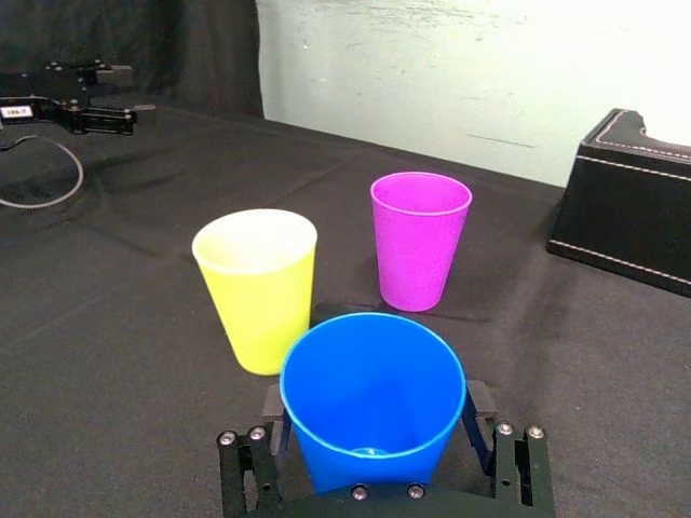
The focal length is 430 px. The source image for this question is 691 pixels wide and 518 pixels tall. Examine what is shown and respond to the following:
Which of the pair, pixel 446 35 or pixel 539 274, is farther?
pixel 446 35

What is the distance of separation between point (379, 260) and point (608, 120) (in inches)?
9.43

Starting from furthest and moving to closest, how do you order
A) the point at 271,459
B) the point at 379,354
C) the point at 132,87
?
the point at 132,87, the point at 379,354, the point at 271,459

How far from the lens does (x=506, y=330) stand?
0.927ft

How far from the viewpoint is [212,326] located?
285 mm

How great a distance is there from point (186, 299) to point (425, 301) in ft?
0.564

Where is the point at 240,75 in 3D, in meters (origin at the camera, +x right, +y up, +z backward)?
(-0.230, 0.401, -0.887)

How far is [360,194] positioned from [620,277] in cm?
25.2

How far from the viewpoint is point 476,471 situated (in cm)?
20.1

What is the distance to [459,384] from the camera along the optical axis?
0.499ft

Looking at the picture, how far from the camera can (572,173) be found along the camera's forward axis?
1.047ft

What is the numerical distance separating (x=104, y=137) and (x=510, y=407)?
64.6cm

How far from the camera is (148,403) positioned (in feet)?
0.765

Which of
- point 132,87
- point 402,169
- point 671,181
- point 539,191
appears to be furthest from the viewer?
point 132,87

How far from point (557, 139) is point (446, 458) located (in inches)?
24.83

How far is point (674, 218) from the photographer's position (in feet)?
0.957

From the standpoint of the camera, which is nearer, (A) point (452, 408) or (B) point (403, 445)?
(A) point (452, 408)

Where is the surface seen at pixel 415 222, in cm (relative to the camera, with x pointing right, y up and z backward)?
(3.8, 2.5, -24.9)

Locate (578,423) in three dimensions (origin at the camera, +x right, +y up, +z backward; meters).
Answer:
(0.121, -0.084, -0.223)

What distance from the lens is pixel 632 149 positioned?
294 millimetres

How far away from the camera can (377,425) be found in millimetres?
191

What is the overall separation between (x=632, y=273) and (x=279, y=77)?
0.873 m

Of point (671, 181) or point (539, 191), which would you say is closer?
point (671, 181)
